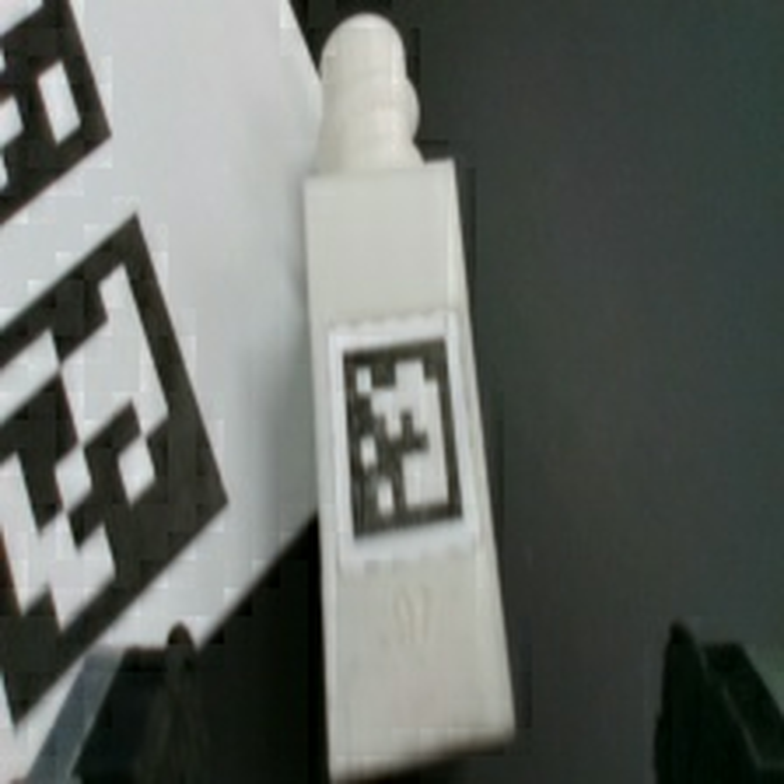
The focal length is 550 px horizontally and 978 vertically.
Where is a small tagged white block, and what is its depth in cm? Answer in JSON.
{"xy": [414, 638], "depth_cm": 9.3}
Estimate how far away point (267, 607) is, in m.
0.122
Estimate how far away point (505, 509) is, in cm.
13.1
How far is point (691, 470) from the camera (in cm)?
13.6
